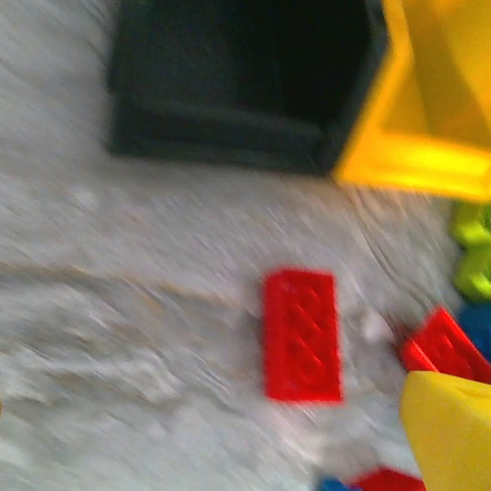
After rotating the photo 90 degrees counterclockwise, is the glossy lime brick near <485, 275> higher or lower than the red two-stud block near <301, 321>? higher
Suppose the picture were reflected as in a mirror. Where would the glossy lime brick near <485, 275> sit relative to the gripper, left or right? left
